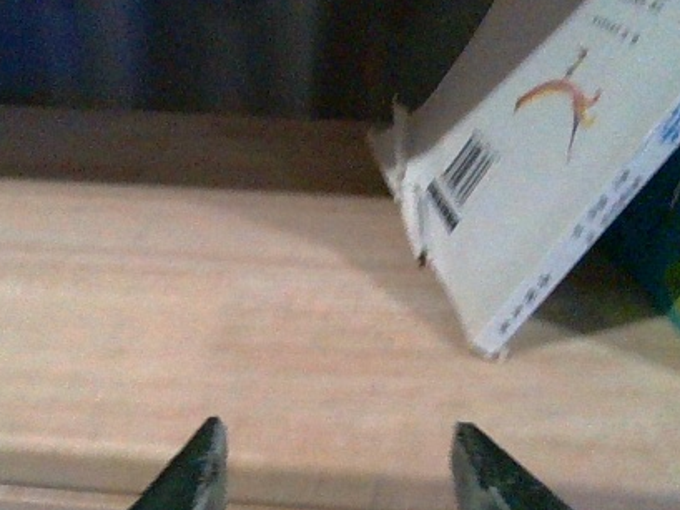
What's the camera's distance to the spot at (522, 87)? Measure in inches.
9.6 inches
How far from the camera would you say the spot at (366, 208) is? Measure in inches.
12.2 inches
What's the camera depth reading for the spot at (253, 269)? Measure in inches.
9.8 inches
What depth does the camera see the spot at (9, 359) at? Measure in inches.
7.4 inches
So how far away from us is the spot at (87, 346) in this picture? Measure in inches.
7.7 inches
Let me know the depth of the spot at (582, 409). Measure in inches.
7.3 inches
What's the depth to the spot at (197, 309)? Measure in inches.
8.7 inches
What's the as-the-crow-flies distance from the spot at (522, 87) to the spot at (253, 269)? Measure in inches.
4.6 inches
